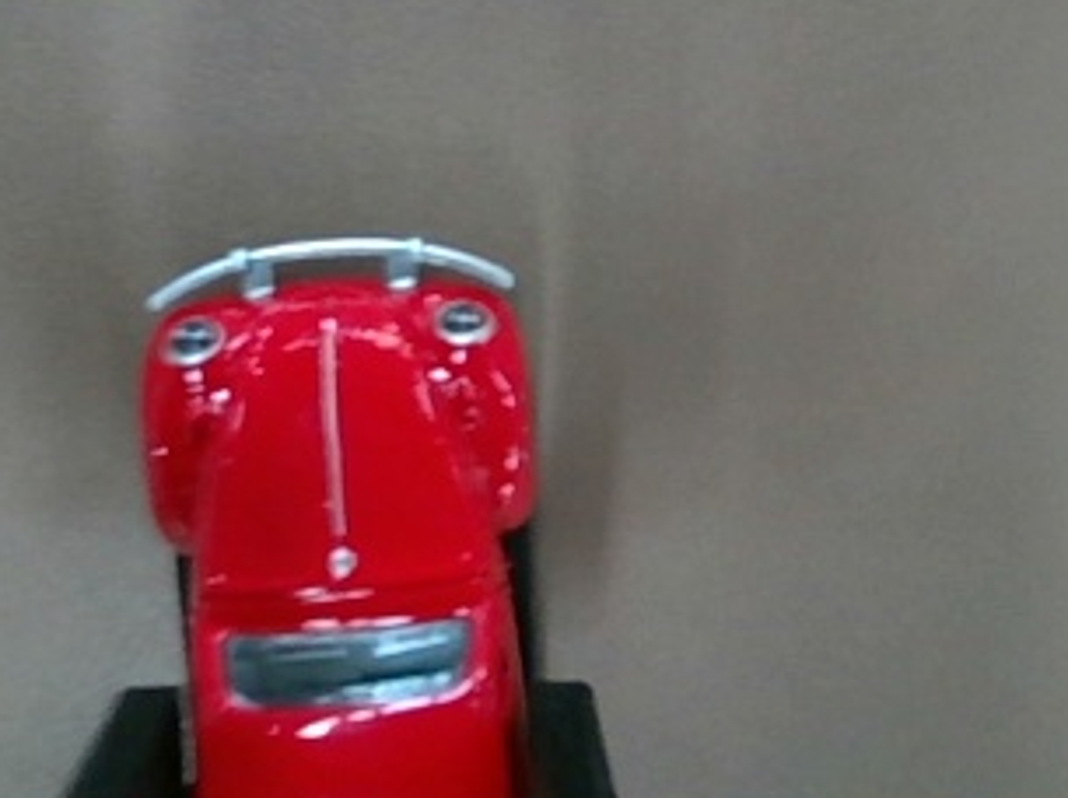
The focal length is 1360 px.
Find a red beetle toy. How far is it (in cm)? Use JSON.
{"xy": [337, 421], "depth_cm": 14.3}
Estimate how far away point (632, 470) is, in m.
0.175
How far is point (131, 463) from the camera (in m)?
0.171
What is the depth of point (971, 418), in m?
0.177
